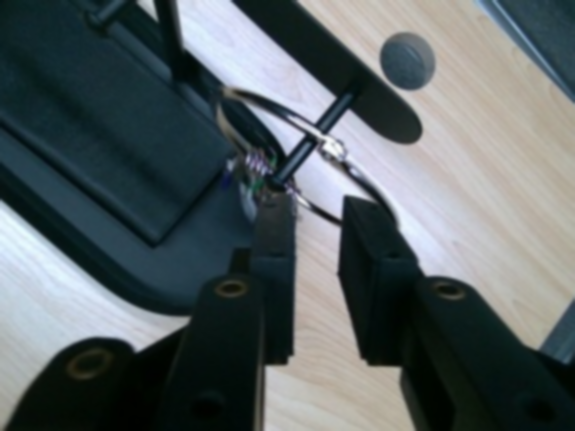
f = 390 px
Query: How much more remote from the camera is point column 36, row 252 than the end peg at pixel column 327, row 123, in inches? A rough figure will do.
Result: 6
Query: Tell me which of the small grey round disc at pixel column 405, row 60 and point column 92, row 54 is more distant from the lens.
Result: small grey round disc at pixel column 405, row 60
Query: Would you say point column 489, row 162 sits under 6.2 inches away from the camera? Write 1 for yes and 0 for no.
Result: 0
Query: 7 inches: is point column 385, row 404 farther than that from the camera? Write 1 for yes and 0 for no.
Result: 1
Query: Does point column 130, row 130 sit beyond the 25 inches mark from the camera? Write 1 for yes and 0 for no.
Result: 0
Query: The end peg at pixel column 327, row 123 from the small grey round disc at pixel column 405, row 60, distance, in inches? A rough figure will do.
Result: 10
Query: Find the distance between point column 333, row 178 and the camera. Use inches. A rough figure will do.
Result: 12
